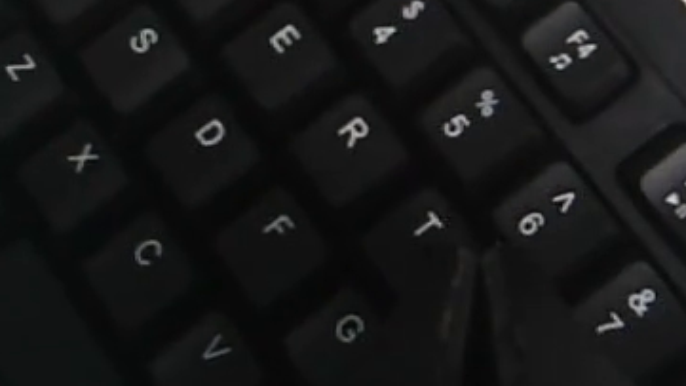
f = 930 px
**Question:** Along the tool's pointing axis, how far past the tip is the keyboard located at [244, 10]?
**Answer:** 49 millimetres along the approach axis.

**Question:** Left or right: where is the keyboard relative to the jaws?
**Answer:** My answer: left.

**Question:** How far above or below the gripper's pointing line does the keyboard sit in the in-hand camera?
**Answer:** I'd say 34 millimetres up.

